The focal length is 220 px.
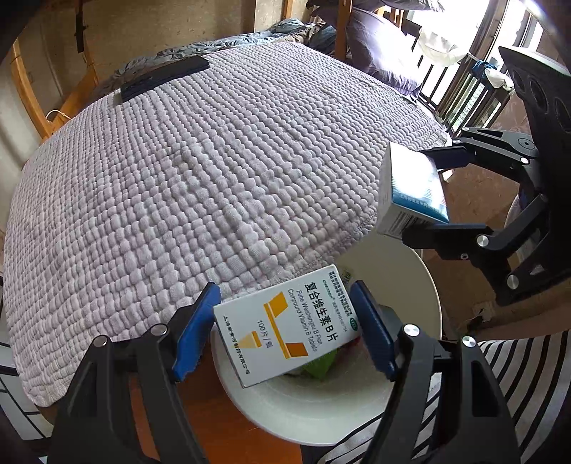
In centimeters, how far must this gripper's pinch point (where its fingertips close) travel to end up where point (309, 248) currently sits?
3.9

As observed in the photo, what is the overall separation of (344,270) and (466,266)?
838mm

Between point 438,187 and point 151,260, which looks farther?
point 151,260

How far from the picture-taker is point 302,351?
0.272ft

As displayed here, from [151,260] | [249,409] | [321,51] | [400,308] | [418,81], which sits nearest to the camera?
[151,260]

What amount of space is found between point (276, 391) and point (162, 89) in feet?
1.588

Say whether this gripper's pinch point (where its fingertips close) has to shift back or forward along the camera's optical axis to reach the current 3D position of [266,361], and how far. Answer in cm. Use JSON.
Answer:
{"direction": "back", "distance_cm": 5.2}

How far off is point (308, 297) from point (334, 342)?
0.024m

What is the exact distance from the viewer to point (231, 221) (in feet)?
0.505

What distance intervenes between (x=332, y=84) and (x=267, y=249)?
0.942 feet

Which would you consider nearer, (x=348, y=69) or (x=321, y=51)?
(x=348, y=69)

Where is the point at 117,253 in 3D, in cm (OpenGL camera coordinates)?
(-13.0, -1.5, -13.5)

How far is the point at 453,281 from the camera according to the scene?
2.653 feet

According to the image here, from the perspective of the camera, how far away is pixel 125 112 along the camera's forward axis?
0.712 ft

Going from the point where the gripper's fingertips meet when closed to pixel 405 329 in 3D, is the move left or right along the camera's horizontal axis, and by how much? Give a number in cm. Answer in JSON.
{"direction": "right", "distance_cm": 4.8}

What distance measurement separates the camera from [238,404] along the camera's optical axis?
161mm

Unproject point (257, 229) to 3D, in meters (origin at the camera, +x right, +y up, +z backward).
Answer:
(-0.019, 0.003, -0.155)

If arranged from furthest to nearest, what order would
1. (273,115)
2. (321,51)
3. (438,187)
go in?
(321,51) → (273,115) → (438,187)

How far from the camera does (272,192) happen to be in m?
0.173

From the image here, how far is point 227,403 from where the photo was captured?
0.654ft

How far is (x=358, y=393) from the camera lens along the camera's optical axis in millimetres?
249

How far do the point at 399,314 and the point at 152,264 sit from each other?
0.330m

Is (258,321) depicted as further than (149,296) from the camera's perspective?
No

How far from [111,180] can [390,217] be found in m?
0.243

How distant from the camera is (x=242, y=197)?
166mm

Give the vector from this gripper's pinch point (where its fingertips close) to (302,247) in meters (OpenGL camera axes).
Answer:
(0.013, 0.025, -0.023)

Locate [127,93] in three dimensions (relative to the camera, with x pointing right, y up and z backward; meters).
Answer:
(-0.246, 0.221, -0.225)
